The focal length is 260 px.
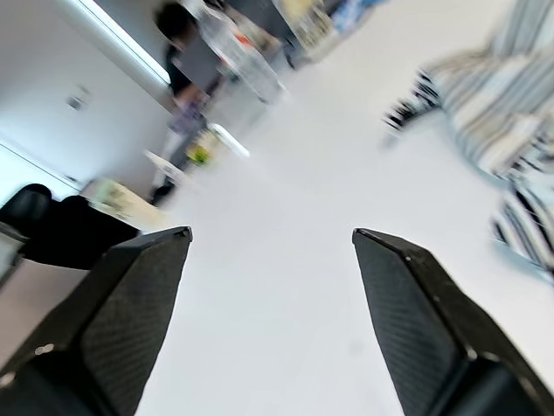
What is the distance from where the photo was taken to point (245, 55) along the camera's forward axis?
52.9 centimetres

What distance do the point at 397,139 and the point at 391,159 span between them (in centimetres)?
2.7

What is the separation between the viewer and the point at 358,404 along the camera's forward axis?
0.162 metres

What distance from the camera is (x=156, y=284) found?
0.245ft

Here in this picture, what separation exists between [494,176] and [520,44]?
0.498 ft

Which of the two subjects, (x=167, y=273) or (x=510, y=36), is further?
(x=510, y=36)

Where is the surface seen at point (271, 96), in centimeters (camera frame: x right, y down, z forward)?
(-1.2, -23.7, 58.0)

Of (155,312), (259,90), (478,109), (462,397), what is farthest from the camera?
(259,90)

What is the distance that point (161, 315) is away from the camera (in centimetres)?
7.6

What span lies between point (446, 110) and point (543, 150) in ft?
0.314

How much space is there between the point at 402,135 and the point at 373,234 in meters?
0.234

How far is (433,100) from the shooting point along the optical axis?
27.9 cm

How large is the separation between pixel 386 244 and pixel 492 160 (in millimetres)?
187

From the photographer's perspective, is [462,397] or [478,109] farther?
[478,109]

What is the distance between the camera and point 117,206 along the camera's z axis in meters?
0.652

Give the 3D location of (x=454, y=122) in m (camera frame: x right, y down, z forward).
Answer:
(0.161, -0.077, 0.243)

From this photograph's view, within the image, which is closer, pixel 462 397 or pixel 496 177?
pixel 462 397

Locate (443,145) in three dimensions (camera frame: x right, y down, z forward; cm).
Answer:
(14.8, -5.5, 23.7)

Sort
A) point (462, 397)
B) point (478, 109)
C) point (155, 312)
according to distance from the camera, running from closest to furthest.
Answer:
1. point (462, 397)
2. point (155, 312)
3. point (478, 109)

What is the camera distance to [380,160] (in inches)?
11.02

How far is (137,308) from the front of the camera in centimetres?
6.4

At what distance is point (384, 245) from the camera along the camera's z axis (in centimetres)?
7.5

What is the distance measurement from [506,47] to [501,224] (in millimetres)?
195
